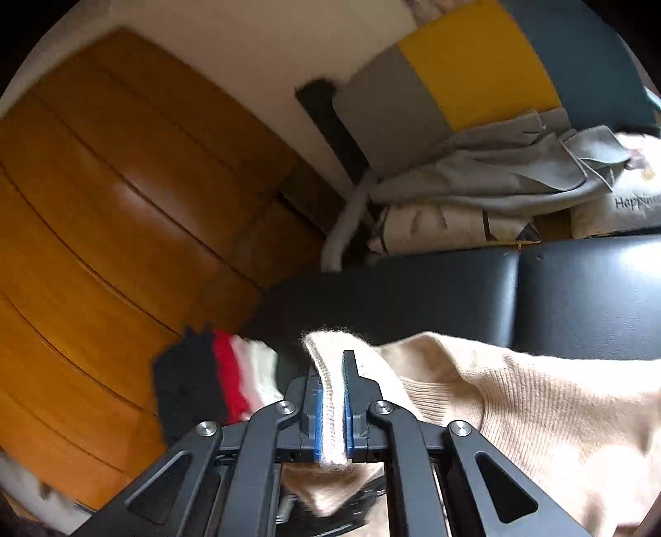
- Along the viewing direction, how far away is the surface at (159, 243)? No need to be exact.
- about 86 centimeters
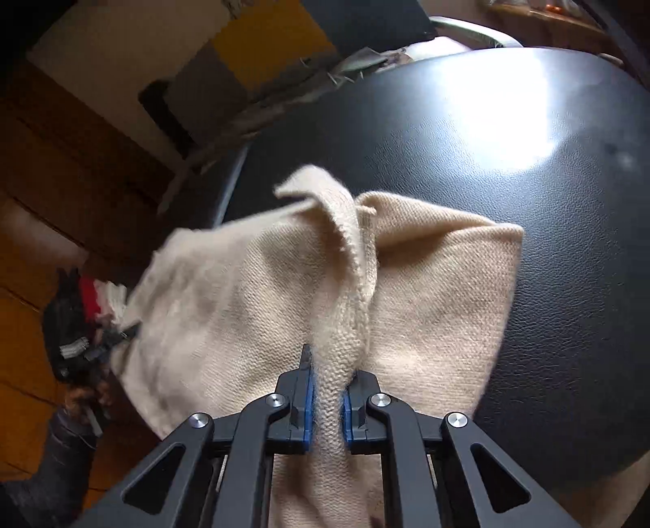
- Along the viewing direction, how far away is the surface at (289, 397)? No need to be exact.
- about 8 centimeters
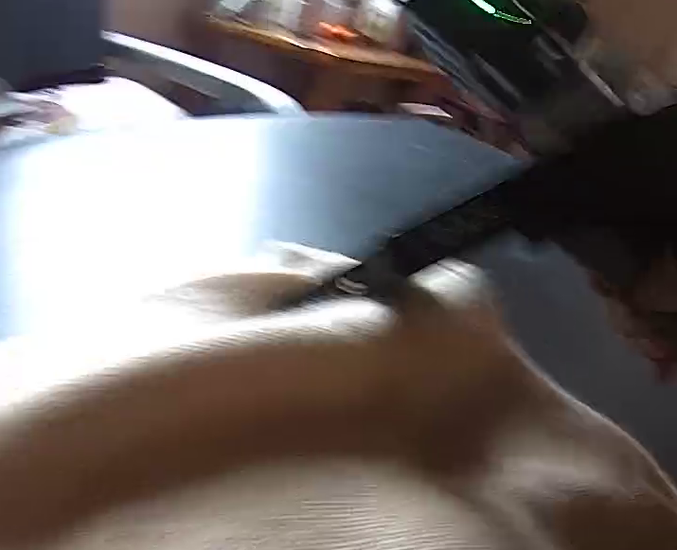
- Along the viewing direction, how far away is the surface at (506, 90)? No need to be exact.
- about 21 centimeters
